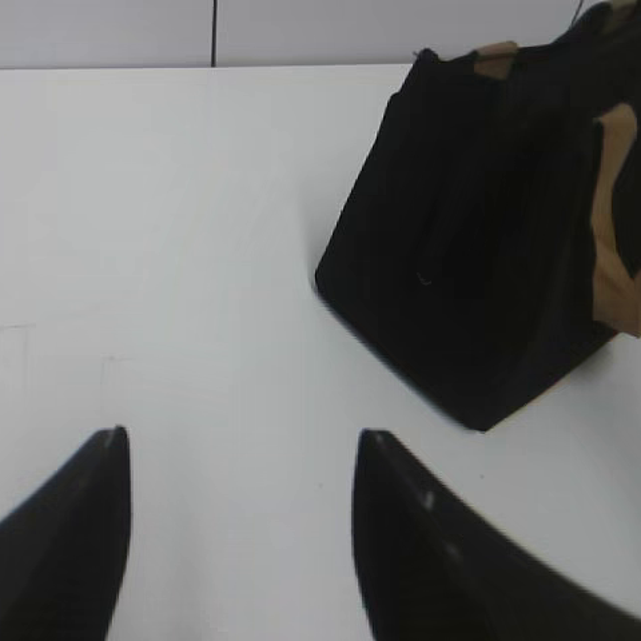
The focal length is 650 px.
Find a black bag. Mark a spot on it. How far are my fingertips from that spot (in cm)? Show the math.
Where the fingertips would meet: at (244, 479), depth: about 12.0 cm
Black bag: at (488, 254), depth: about 34.4 cm
Forward = object depth - fingertip depth = 34.4 - 12.0 = 22.4 cm
Right of the fingertips: about 13.2 cm
Down from the fingertips: about -5.7 cm
Straight-line distance = sqrt(forward^2 + right^2 + down^2) = sqrt(22.4^2 + 13.2^2 + (-5.7)^2) = 26.6 cm
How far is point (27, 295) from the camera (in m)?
0.49
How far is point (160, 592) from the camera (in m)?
0.35
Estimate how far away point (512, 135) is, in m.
0.31
